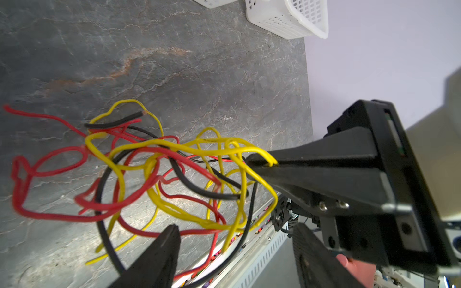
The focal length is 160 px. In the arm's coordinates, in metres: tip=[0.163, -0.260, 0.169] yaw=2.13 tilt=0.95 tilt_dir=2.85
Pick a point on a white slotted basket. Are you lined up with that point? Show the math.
White slotted basket: at (293, 19)
Going straight down, the gripper lands at: (141, 195)
Offset right in the picture ~ 0.215 m
Offset up in the picture ~ 0.288 m
Picture right, in the arm's axes = (cos(yaw), sin(yaw)) = (cos(2.13), sin(2.13)) = (-0.531, 0.848)
Picture up, in the arm's axes = (-sin(yaw), cos(yaw)) = (-0.848, -0.531)
Move = offset right * picture right + offset up * picture up = 0.215 * (-0.531, 0.848) + 0.288 * (-0.848, -0.531) = (-0.358, 0.029) m
New position = tip + move = (0.163, -0.260) + (-0.358, 0.029) = (-0.195, -0.231) m
Distance to move = sqrt((-0.358)**2 + 0.029**2) = 0.359 m
Lined up (within 0.02 m)? 0.359 >= 0.02, so no
